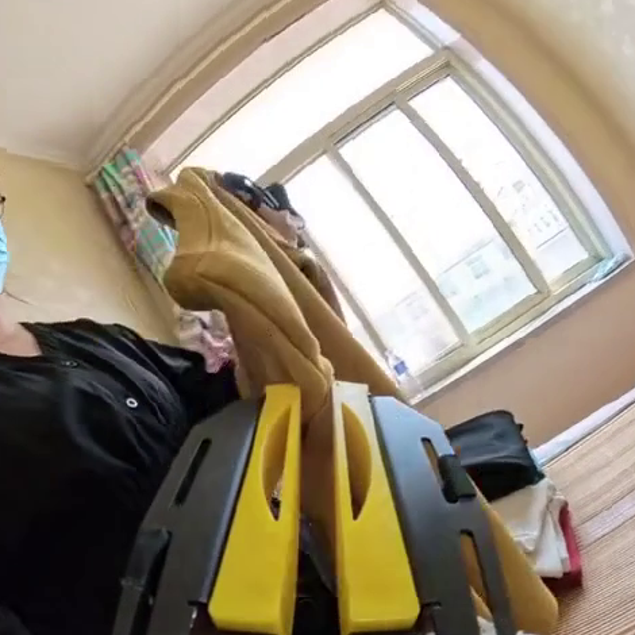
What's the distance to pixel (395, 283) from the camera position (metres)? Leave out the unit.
1.9
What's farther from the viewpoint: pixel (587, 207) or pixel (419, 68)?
pixel (419, 68)
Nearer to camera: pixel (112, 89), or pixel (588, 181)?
pixel (588, 181)
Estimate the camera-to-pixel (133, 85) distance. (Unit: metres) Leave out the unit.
2.1
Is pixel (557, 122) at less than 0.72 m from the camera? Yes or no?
no
